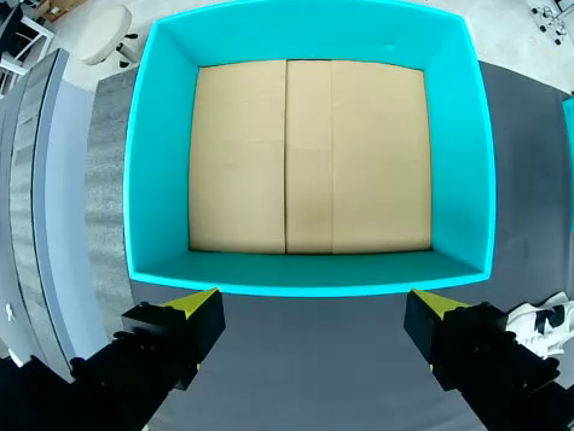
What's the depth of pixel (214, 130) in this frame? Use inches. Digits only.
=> 13.7
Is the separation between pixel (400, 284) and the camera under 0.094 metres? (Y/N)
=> N
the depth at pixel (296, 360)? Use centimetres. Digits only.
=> 36.4
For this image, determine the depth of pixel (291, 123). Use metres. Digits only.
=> 0.336
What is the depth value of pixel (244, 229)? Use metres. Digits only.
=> 0.350
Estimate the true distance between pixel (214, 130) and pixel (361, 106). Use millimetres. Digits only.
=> 214
